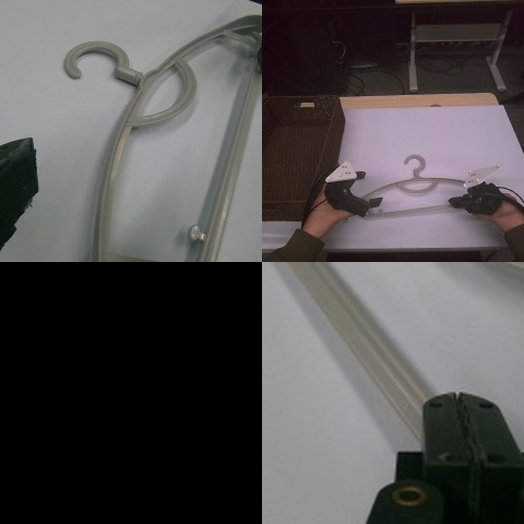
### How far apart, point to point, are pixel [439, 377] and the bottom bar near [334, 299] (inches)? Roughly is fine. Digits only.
2

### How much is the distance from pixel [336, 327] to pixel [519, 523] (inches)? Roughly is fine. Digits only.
5

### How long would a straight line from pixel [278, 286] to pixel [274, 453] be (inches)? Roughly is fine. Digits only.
3

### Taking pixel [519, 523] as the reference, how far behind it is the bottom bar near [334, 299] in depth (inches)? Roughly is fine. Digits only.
4

